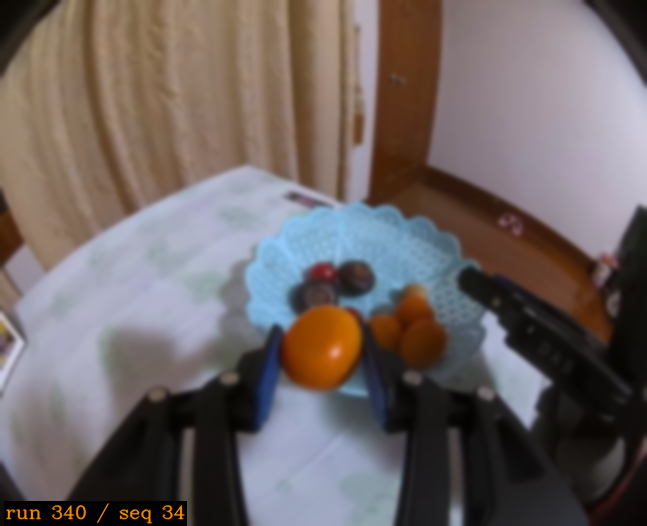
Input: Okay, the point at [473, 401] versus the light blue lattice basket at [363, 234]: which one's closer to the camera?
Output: the point at [473, 401]
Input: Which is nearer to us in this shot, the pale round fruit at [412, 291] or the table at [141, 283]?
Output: the pale round fruit
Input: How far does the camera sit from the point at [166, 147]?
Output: 511 mm
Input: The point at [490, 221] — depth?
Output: 1794 mm
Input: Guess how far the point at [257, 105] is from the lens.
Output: 627 mm
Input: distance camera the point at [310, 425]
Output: 162 mm
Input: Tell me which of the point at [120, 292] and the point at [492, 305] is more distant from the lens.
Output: the point at [120, 292]
